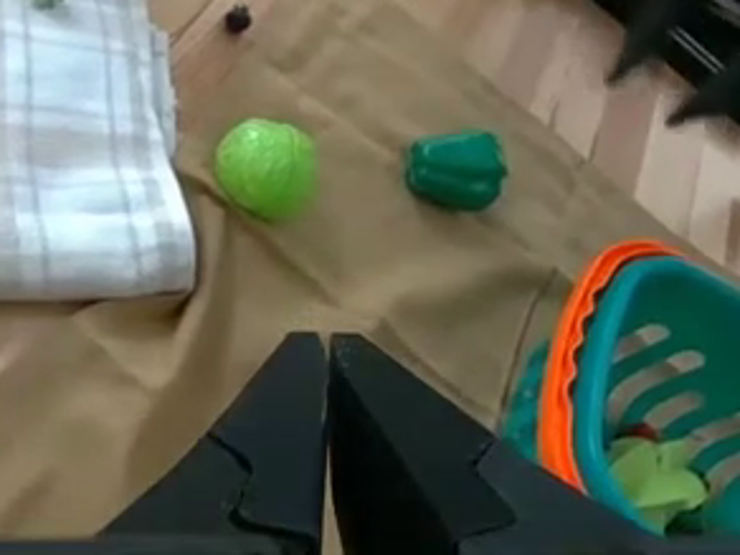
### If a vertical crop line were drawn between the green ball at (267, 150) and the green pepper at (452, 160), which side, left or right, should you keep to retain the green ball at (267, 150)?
Left.

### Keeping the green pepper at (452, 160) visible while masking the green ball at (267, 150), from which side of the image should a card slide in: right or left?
Left.

